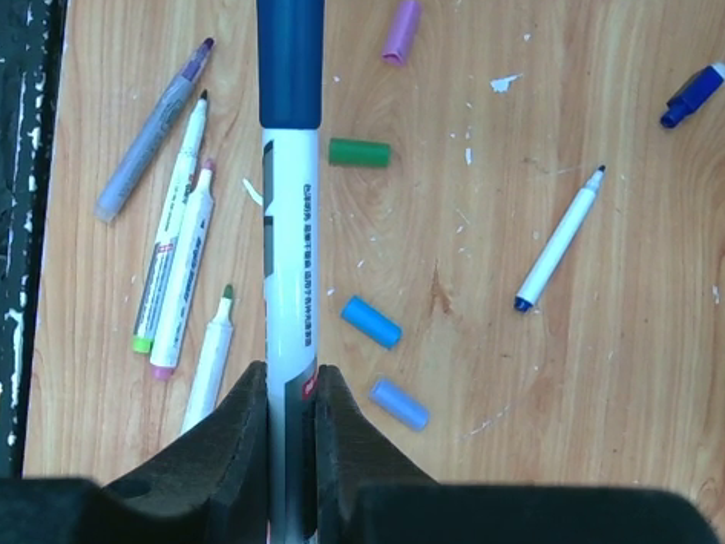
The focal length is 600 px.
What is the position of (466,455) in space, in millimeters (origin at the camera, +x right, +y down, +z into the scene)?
(54, 96, 309)

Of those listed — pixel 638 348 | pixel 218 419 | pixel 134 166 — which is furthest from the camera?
pixel 638 348

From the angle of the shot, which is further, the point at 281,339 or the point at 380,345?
the point at 380,345

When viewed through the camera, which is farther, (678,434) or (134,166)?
(678,434)

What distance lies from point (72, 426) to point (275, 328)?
228 millimetres

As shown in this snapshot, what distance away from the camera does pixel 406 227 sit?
312 mm

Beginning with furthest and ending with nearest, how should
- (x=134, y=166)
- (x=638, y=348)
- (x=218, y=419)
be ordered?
(x=638, y=348), (x=134, y=166), (x=218, y=419)

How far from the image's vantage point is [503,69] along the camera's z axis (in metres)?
0.322

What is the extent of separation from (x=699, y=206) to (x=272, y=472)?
0.300 meters

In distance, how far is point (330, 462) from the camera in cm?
8.5

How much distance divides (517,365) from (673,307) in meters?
0.090

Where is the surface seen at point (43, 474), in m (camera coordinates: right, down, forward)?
(-0.161, 0.102, 0.284)

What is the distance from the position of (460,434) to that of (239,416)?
0.224 meters

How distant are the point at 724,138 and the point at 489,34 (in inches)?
5.43

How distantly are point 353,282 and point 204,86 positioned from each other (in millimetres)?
125

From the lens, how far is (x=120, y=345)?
0.956 ft

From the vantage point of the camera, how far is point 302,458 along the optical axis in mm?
117

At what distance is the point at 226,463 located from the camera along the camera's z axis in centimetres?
8.4

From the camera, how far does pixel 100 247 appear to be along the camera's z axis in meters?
0.293

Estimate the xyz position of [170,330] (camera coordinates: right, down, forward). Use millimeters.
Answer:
(-94, 28, 285)

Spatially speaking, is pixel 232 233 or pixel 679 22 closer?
pixel 232 233

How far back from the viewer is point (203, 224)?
0.292m

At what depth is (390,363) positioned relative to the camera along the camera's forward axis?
307 millimetres
